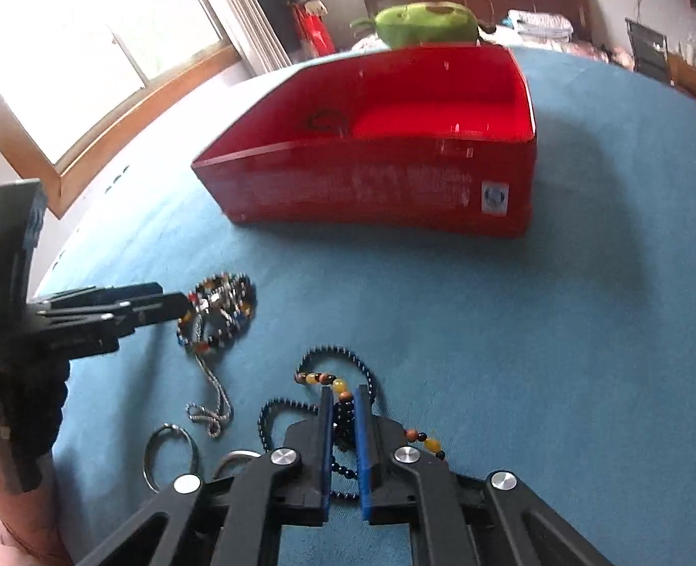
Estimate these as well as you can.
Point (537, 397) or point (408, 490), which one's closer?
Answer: point (408, 490)
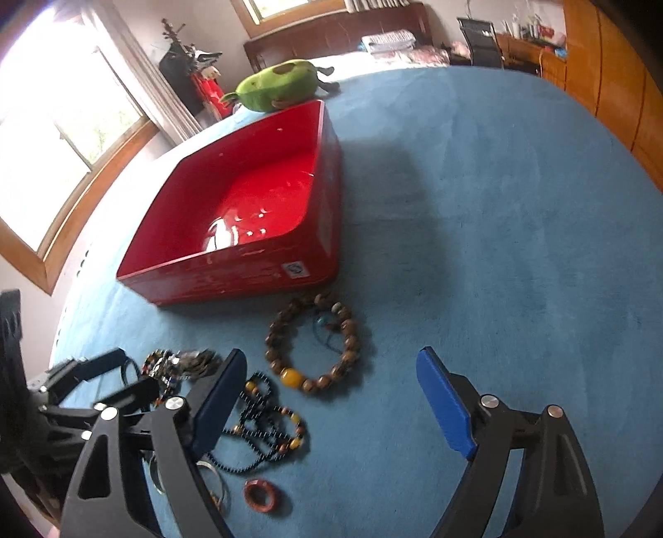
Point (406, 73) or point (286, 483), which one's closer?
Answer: point (286, 483)
